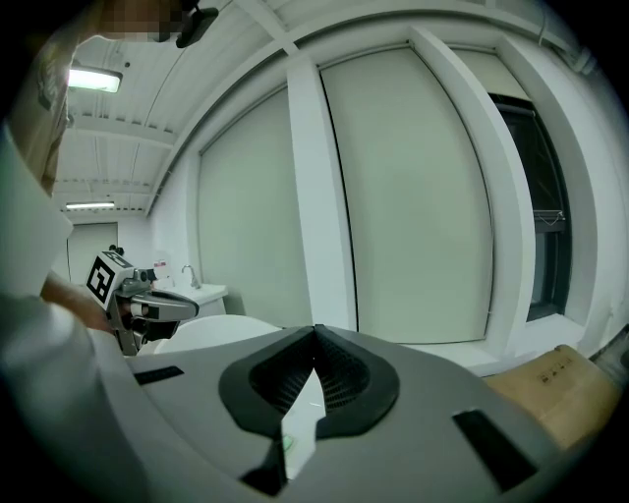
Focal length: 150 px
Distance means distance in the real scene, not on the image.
Please give distance of the point at 305,127 from the point at 196,202.
1.59 metres
depth of the point at 277,269 relative to the point at 305,127, how much more
0.33 metres
Given 0.6 metres, is the point at 262,206 nearer the camera than that? Yes or no?
no
the depth at the point at 418,267?
0.66 metres
How far does the point at 194,184 lie from the point of view of this shot?
1.42 metres
